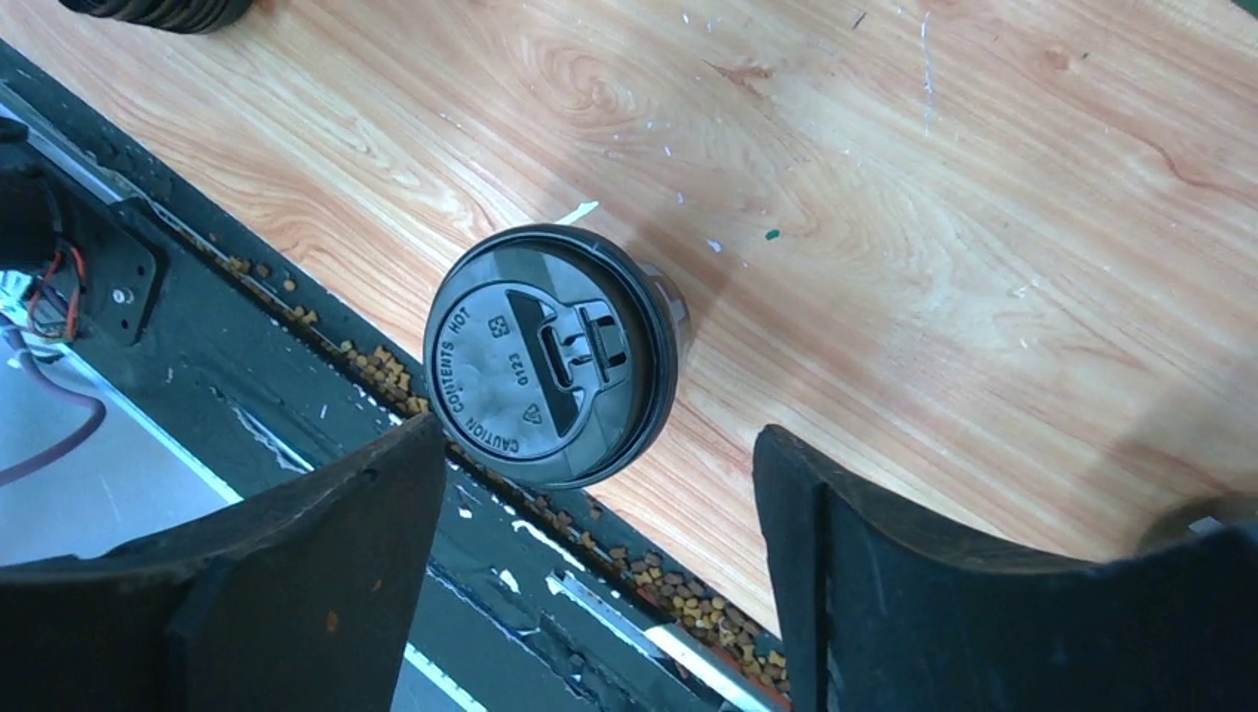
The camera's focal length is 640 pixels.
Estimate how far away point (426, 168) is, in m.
0.32
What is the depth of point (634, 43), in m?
0.28
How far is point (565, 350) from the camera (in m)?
0.20
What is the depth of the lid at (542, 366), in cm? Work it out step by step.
Real size ≈ 8.3 cm
Edges: (542, 226), (542, 482)
Size in pixels = 482 − 226 = 256 px
Distance from the camera = focal length × real size / size in pixels = 640 × 8.3 / 256 = 20.8 cm
